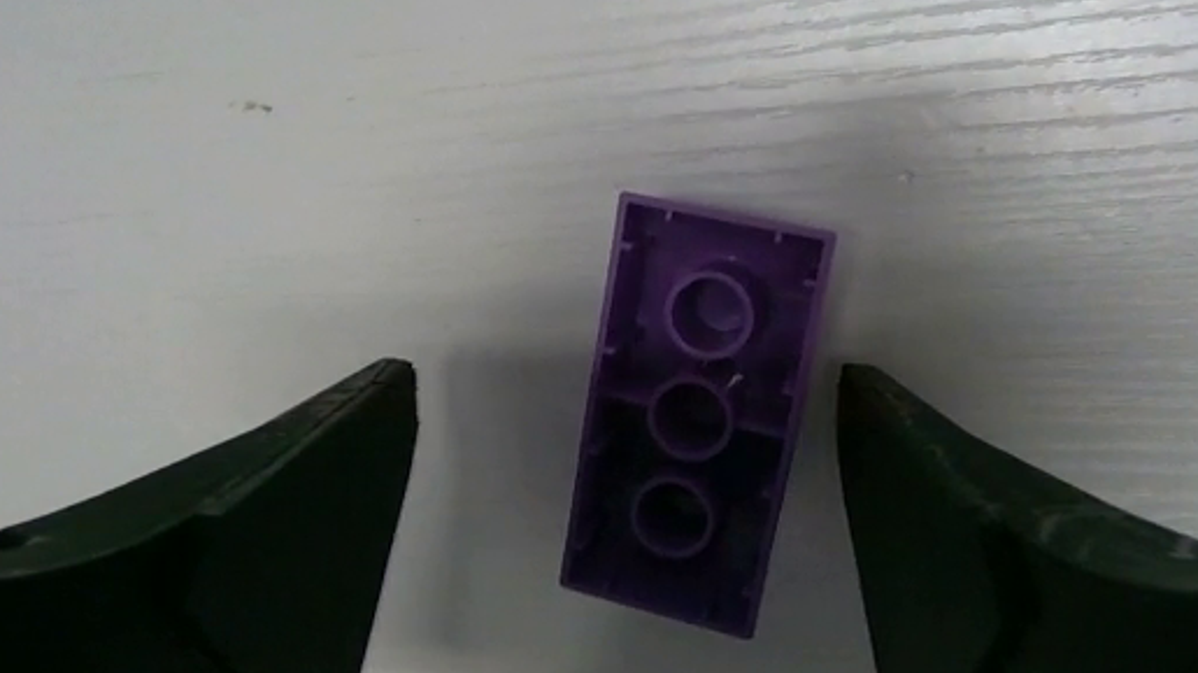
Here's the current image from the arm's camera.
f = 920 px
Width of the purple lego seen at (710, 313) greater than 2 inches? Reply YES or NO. NO.
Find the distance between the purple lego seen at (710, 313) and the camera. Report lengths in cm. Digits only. 14.7
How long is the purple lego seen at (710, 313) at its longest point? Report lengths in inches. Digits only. 2.6
